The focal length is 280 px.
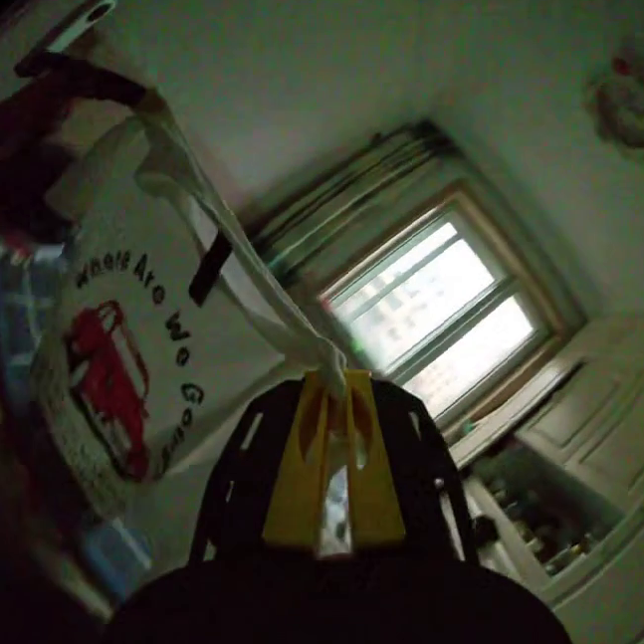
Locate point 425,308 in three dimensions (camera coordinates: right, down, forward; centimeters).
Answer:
(88.5, -13.9, 233.1)

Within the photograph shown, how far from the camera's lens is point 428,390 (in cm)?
228.4

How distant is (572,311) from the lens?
68.91 inches

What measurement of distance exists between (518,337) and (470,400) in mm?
694

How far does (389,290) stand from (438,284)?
426 millimetres

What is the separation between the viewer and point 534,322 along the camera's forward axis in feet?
6.56

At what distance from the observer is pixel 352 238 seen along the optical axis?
7.718ft

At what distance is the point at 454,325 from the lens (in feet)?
7.30

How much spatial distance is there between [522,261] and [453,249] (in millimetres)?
588

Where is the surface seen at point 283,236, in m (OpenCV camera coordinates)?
(-0.332, -0.729, 2.367)

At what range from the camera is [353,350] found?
8.097 feet

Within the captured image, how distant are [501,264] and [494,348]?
2.426 ft

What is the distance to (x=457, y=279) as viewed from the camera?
7.363ft

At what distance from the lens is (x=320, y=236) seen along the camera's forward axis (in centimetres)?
234.6

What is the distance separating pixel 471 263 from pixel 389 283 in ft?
2.41

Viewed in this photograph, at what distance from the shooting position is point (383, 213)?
2252mm

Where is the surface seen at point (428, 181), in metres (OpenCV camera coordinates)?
(0.834, -1.184, 2.102)

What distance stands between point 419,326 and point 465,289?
1.708 feet
